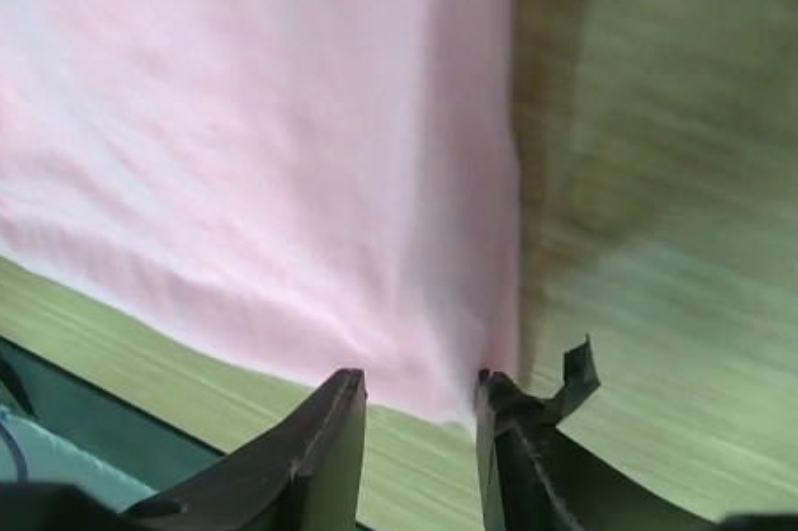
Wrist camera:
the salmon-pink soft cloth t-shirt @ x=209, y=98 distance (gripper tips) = 74 millimeters
